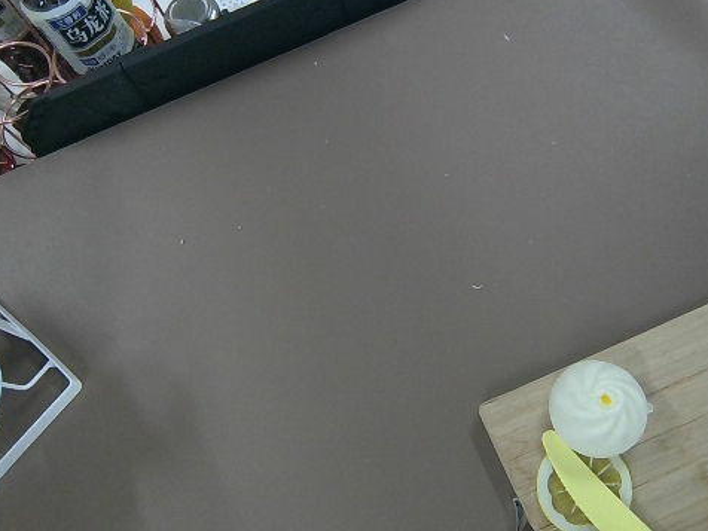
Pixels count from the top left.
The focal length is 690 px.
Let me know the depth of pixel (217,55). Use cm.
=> About 61.0cm.
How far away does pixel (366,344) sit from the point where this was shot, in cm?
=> About 49.7cm.
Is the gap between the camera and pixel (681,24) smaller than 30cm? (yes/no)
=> No.
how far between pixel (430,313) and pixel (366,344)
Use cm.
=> About 5.1cm.
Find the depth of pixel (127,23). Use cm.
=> About 70.9cm.
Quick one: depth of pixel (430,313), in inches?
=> About 19.6in.
